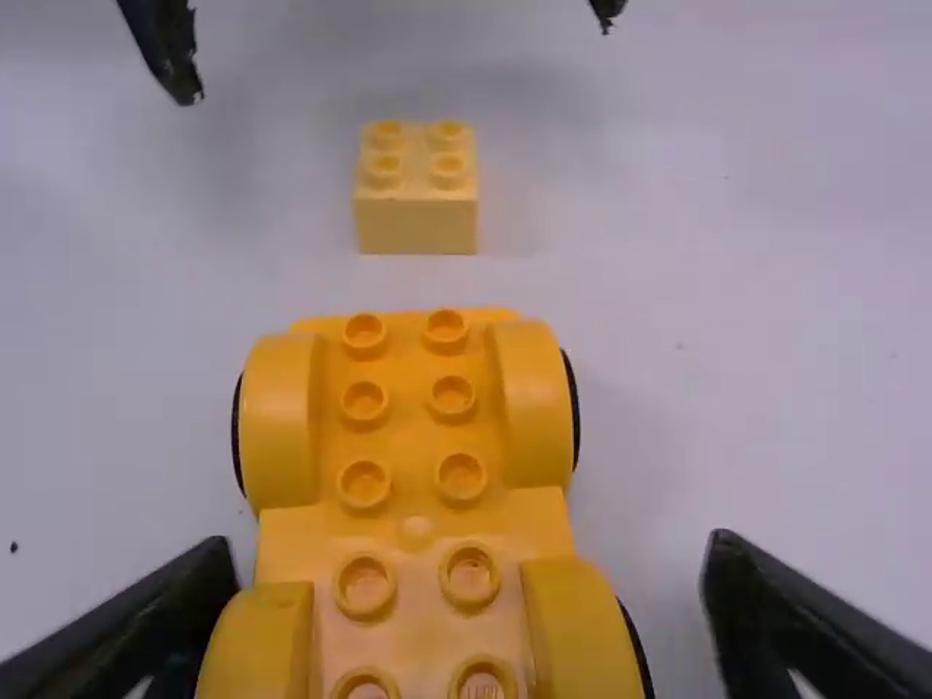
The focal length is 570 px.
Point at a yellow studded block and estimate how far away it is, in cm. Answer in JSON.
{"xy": [415, 197], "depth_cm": 14.5}
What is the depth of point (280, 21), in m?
0.241
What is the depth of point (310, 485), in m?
0.094
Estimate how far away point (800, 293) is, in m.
0.155
